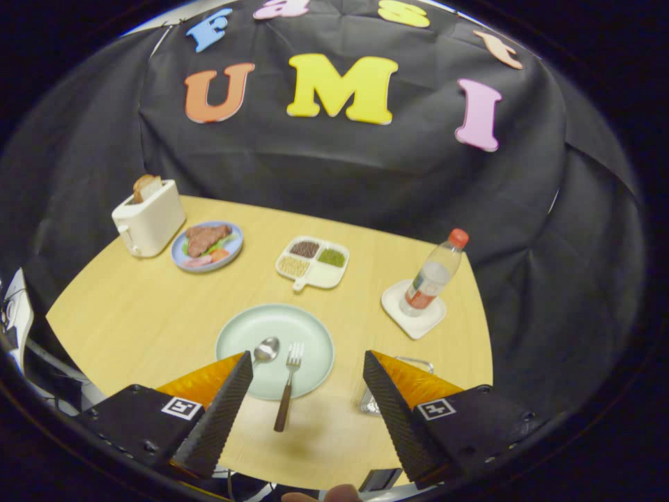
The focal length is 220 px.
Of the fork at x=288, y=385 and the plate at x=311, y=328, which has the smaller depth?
fork

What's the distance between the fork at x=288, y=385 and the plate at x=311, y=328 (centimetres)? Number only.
12.9

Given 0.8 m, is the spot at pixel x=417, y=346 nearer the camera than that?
Yep

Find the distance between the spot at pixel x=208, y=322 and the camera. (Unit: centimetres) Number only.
35.8

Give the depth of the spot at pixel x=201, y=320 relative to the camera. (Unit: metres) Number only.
0.358

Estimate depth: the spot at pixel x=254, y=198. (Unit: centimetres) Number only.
80.0

